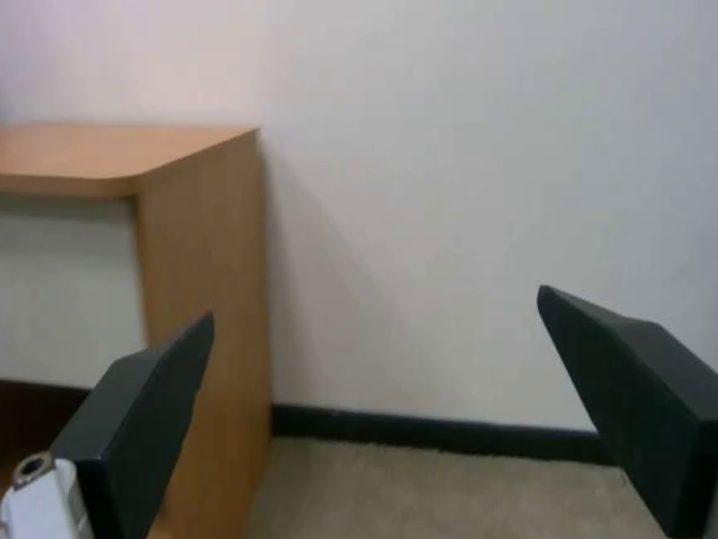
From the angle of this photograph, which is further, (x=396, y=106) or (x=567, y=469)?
(x=567, y=469)

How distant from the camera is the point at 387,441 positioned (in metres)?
0.752

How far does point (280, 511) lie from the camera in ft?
2.096

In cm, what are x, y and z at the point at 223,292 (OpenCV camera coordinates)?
(-17.4, 2.2, 50.4)

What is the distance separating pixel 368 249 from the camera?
66.7 cm

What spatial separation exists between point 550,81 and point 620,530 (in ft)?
1.740

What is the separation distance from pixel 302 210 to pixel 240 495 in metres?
0.346

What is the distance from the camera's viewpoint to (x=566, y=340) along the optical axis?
0.112 m

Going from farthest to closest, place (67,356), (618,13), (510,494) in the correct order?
(510,494) > (618,13) > (67,356)

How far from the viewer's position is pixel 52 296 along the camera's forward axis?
1.184 ft

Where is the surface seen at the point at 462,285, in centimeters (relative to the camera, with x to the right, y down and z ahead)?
(17.1, 2.0, 67.0)

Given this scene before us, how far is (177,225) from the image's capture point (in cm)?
38.7

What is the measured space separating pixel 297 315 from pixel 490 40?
1.469 ft

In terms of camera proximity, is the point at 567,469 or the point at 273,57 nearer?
the point at 273,57

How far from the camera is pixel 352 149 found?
62.8 cm

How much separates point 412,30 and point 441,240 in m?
0.243

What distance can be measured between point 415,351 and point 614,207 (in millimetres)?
353

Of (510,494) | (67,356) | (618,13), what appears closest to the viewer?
(67,356)

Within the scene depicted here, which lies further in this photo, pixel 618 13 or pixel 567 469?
pixel 567 469

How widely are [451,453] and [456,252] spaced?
0.959ft

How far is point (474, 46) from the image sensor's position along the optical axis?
0.578 metres

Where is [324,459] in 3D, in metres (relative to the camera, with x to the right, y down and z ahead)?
(-0.064, 0.260, 0.727)

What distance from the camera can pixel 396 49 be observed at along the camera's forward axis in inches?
23.14
